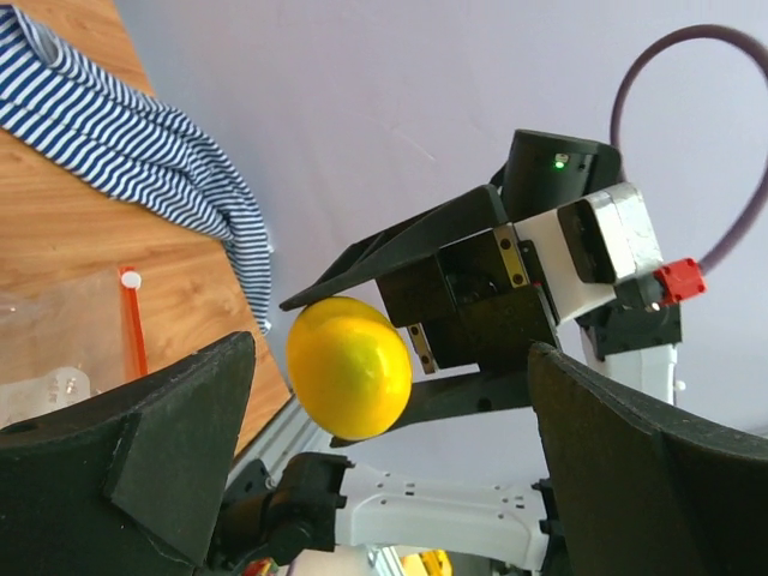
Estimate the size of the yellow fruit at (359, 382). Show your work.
True size ≈ 6.7 cm
Edge pixels: (305, 308), (390, 425)
Size in the image = √((390 - 305)² + (425 - 308)²) = 145 px
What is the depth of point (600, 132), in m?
0.634
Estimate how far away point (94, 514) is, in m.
0.071
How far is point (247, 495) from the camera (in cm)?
54.2
